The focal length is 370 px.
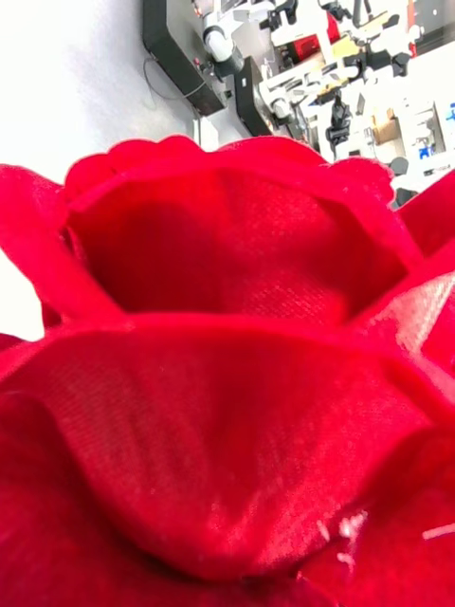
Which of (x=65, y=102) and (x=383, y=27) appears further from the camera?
(x=383, y=27)

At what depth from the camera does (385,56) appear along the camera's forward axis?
3284 millimetres

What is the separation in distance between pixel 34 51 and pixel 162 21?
937mm

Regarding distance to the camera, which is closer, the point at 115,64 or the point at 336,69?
the point at 115,64

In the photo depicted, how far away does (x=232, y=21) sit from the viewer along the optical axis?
2393 mm

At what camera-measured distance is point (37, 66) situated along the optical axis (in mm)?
1456

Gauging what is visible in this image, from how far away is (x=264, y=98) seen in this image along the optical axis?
345.8 cm

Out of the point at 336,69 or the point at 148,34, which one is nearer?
the point at 148,34

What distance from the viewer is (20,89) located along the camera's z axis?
4.501 ft

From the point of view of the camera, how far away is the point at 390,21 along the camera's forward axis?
11.288 feet

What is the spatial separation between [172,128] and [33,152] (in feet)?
3.577

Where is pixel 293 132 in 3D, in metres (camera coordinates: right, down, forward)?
(0.752, -1.905, 4.109)

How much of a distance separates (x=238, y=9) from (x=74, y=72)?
134.8cm

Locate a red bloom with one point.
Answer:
(227, 379)

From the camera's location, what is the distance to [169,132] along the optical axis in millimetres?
2225

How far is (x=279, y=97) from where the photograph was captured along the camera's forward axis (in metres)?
3.614

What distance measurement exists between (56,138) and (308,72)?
3.069 metres

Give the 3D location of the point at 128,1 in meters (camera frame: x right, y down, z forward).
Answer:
(-0.548, -1.706, 2.072)
